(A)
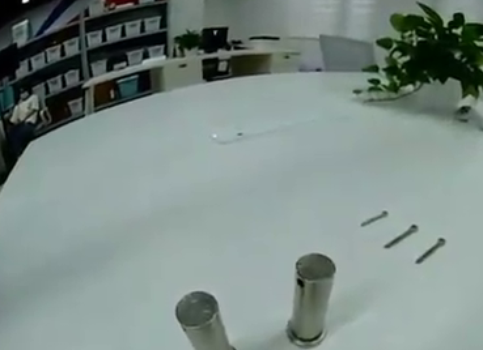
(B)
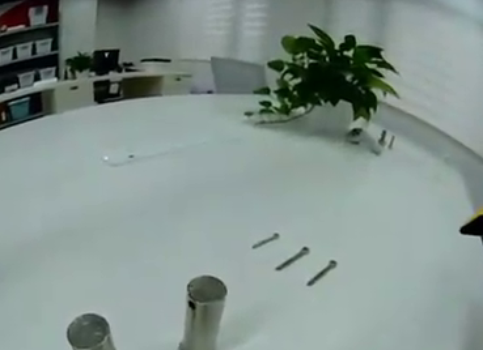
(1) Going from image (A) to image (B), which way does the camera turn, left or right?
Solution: right
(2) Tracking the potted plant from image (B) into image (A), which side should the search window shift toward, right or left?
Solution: right
